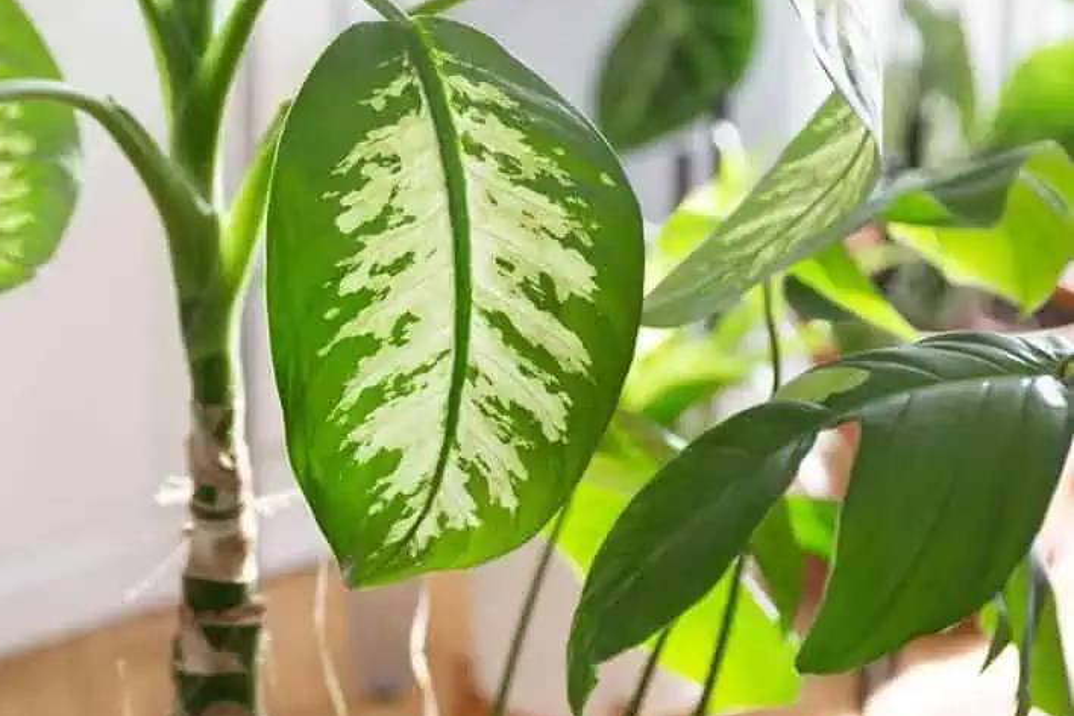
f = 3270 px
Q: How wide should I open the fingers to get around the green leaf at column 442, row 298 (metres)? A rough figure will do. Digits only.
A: 0.13
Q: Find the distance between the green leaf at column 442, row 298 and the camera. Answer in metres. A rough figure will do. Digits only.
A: 1.19
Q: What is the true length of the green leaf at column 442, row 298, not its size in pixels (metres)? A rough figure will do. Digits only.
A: 0.20
